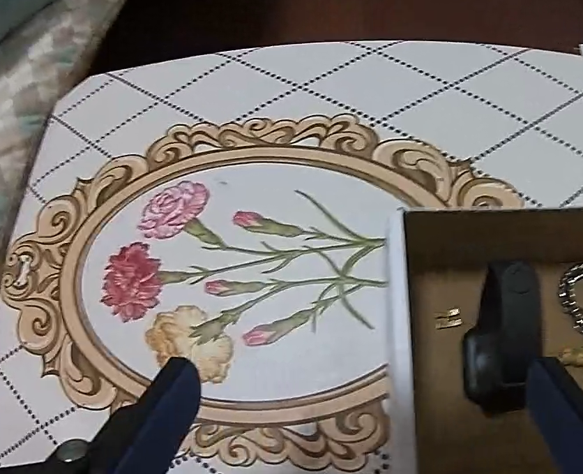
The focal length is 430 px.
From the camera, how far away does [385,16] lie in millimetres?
915

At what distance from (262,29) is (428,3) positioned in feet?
1.37

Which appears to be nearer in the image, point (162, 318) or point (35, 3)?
point (162, 318)

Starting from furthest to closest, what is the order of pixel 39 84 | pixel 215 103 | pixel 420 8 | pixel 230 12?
pixel 230 12 → pixel 420 8 → pixel 39 84 → pixel 215 103

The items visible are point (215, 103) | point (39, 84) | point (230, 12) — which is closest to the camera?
point (215, 103)

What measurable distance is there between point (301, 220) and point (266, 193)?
0.03m

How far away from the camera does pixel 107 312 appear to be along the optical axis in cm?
24.2

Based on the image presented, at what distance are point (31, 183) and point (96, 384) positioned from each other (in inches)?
6.66

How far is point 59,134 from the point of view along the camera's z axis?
1.010 feet

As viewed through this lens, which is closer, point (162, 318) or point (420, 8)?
point (162, 318)

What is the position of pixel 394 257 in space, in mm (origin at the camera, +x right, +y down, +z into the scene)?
(38, 8, 156)

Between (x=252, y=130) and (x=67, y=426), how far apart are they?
22.2cm

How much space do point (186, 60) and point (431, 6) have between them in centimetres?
84.7

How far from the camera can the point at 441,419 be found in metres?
0.19

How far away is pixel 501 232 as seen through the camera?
0.17 metres

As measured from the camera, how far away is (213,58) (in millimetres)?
310

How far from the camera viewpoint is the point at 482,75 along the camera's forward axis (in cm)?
26.9

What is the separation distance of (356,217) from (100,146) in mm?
197

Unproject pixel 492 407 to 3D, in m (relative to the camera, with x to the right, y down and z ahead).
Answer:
(0.098, 0.086, 0.185)

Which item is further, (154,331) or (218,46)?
(218,46)

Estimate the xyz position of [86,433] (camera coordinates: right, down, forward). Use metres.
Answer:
(-0.126, 0.114, 0.215)

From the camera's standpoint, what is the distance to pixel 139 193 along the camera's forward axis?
271mm

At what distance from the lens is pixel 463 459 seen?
18.0 centimetres
